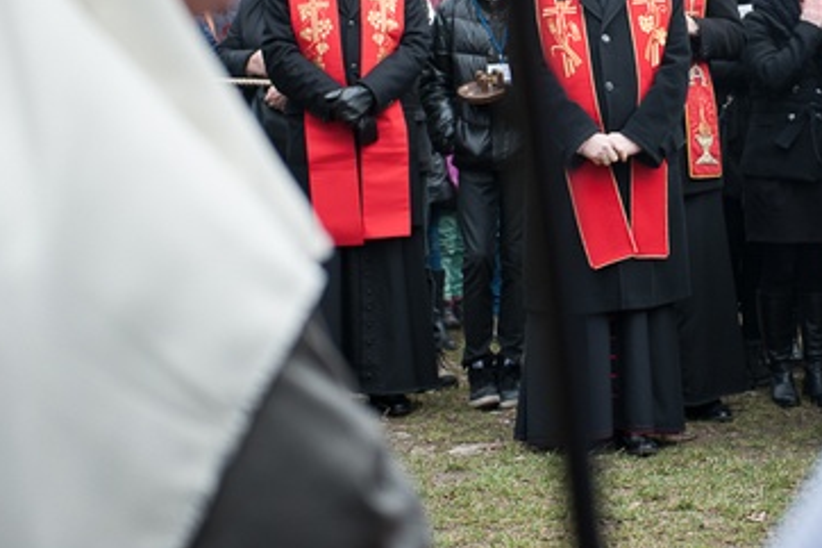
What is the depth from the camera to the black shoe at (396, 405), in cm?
974.2
